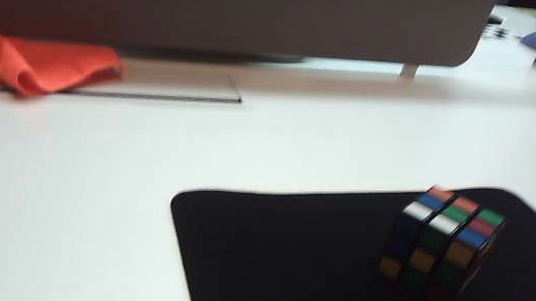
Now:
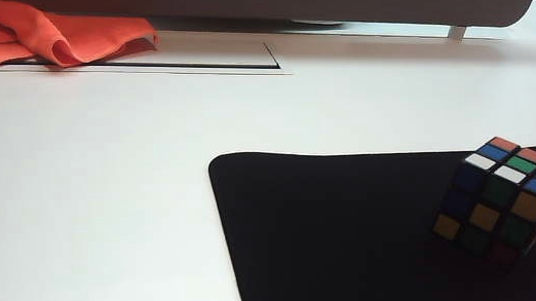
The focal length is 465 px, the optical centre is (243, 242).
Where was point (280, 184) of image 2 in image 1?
[239, 222]
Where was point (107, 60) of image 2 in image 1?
[73, 88]
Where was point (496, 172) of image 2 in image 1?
[431, 222]
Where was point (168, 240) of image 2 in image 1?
[129, 279]
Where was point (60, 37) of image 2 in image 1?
[25, 66]
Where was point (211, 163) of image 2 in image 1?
[173, 200]
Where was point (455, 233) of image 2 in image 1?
[397, 273]
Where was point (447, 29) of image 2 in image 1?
[400, 67]
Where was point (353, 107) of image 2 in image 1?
[310, 144]
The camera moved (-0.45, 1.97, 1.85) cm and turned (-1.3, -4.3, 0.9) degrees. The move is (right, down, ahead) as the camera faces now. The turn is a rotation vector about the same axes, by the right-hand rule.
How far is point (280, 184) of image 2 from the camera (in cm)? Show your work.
Match in image 1: (239, 222)
Lens distortion: small
Without the rotation = (239, 222) rotated by (1.3, 4.3, -0.9) degrees = (274, 211)
Disparity in y = 211 − 184 = 27 px
Pixels from centre = 211 − 242 = -31 px
Depth = (focal length × move down − pixels from centre × move ahead) ÷ disparity = (465 × 1.97 − (-31) × 1.85) ÷ 27 = (916.05 − (-57.35)) ÷ 27 = 973.4 ÷ 27 = 36.1 cm
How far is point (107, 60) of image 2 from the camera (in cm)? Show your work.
Match in image 1: (73, 88)
Lens distortion: small
Without the rotation = (73, 88) rotated by (1.3, 4.3, -0.9) degrees = (108, 82)
Disparity in y = 82 − 60 = 22 px
Pixels from centre = 82 − 242 = -160 px
Depth = (focal length × move down − pixels from centre × move ahead) ÷ disparity = (465 × 1.97 − (-160) × 1.85) ÷ 22 = (916.05 − (-296)) ÷ 22 = 1212.05 ÷ 22 = 55.1 cm
